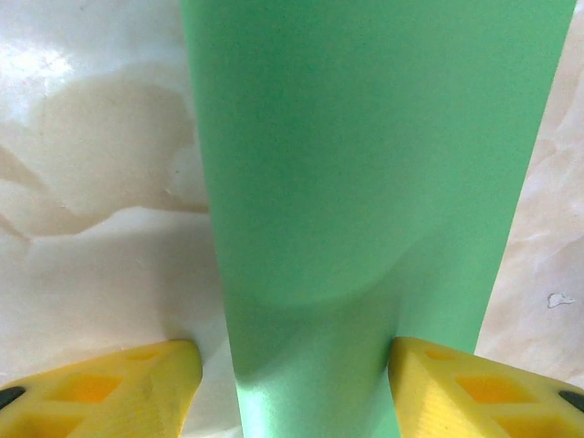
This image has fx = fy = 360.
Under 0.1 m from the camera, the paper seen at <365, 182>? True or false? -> true
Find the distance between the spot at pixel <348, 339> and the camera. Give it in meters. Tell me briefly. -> Roughly 0.090 m.
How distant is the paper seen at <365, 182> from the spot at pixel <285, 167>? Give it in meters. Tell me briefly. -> That's roughly 0.018 m.
